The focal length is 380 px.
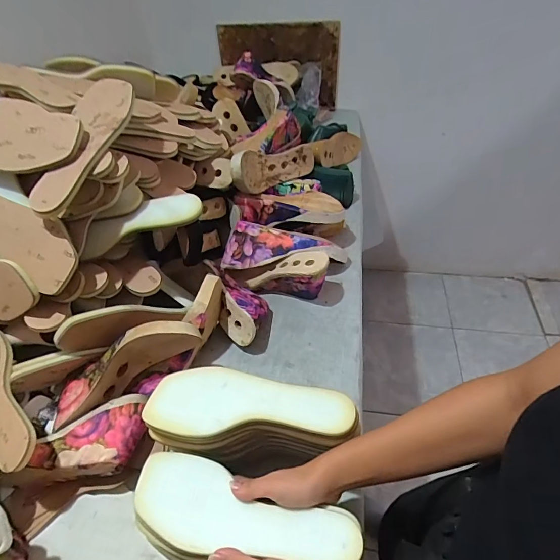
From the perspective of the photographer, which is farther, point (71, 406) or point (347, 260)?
point (347, 260)

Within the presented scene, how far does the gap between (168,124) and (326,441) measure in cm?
58.4

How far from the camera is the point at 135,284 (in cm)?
59.1

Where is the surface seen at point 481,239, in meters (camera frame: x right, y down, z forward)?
(0.957, -0.193, 1.799)

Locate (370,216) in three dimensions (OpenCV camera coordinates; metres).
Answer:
(0.374, -0.263, 1.570)

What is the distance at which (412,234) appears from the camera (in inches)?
67.33

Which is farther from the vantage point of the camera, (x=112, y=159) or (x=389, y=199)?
(x=389, y=199)

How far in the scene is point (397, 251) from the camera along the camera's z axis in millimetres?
1735

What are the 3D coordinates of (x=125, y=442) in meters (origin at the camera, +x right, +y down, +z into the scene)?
(-0.199, 0.209, 0.487)

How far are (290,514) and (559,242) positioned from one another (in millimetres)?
1900

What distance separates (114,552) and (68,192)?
453mm

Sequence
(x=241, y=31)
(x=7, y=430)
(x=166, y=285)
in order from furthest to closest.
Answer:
(x=241, y=31)
(x=166, y=285)
(x=7, y=430)

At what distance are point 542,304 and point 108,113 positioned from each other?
1823 mm

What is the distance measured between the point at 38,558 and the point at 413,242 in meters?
1.65

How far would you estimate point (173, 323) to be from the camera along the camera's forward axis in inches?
20.98

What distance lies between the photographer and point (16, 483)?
50.3 cm

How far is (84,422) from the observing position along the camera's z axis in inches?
19.82

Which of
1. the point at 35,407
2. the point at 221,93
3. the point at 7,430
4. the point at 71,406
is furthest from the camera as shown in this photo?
the point at 221,93

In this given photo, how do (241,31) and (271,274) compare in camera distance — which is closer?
(271,274)

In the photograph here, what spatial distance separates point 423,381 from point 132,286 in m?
1.20

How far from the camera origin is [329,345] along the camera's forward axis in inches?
25.16

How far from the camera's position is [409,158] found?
143.8 cm

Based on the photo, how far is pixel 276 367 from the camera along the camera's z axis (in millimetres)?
619
